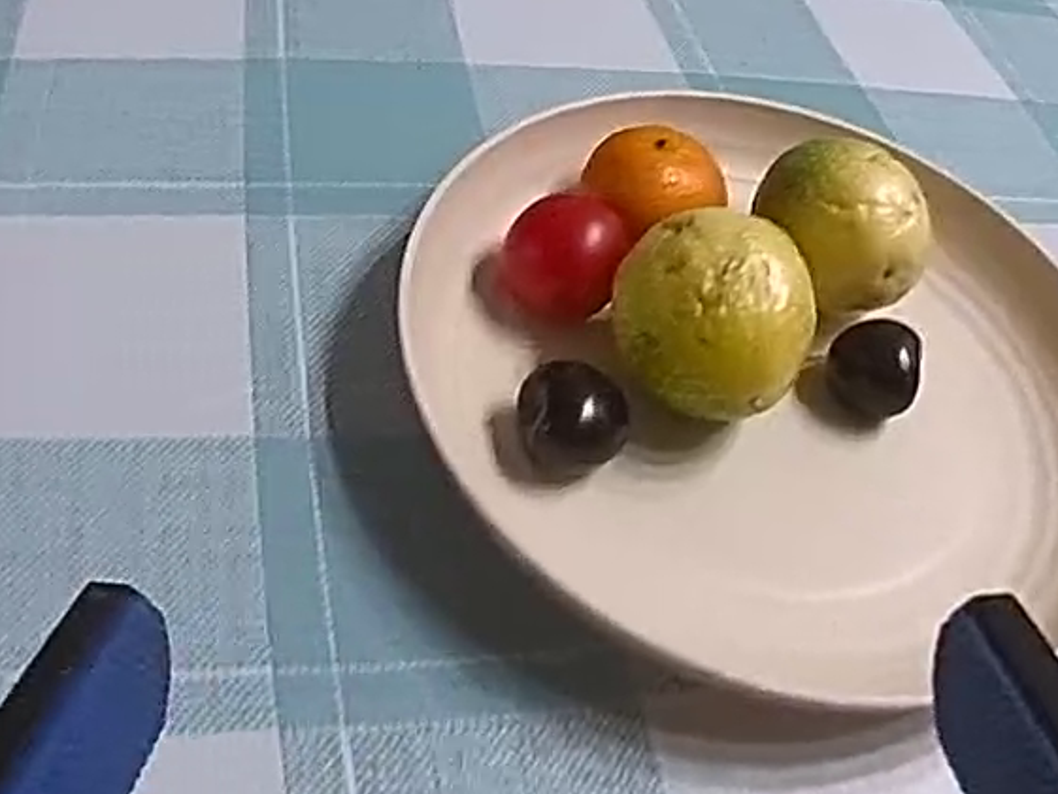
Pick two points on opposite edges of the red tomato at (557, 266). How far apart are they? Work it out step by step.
True size ≈ 3.4 cm
Edge pixels: (536, 317), (589, 192)
Apparent size = √((589 - 536)² + (317 - 192)²) = 136 px
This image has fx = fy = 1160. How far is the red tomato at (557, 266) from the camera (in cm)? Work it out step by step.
Distance from the camera = focal length · true size / apparent size = 1160 · 3.4 / 136 = 29.0 cm
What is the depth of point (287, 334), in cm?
28.3
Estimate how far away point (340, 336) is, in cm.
28.6
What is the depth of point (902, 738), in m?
0.233
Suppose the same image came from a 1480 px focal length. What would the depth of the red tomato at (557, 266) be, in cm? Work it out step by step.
Distance from the camera = focal length · true size / apparent size = 1480 · 3.4 / 136 = 37.0 cm
